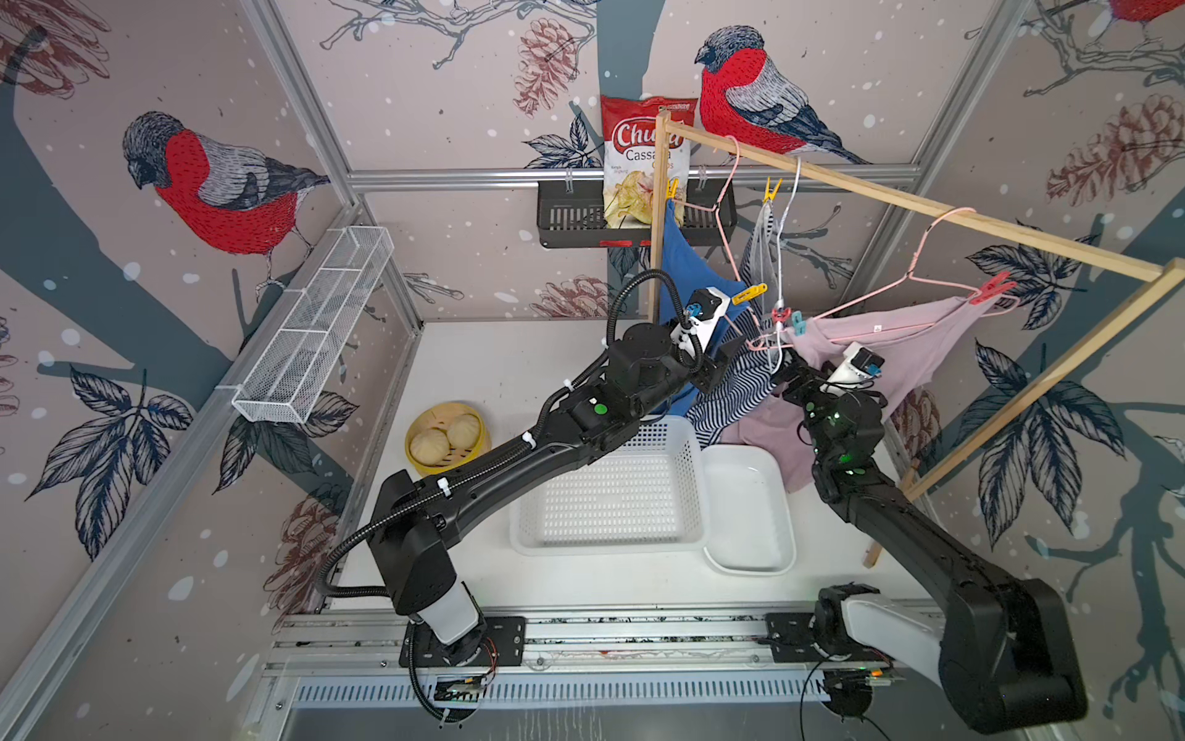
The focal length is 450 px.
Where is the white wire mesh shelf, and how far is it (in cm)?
(281, 385), 70.8 cm
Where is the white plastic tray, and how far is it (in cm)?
(744, 523), 87.9 cm
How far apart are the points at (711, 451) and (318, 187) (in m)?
0.940
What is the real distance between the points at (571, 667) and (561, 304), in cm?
84.1
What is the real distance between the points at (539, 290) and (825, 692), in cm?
102.7
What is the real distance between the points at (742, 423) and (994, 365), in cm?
45.4
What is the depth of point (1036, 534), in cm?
73.0
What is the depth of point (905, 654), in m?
0.530
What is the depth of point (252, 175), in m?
0.726
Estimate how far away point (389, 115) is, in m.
0.862
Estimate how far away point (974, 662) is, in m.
0.409
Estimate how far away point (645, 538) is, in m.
0.858
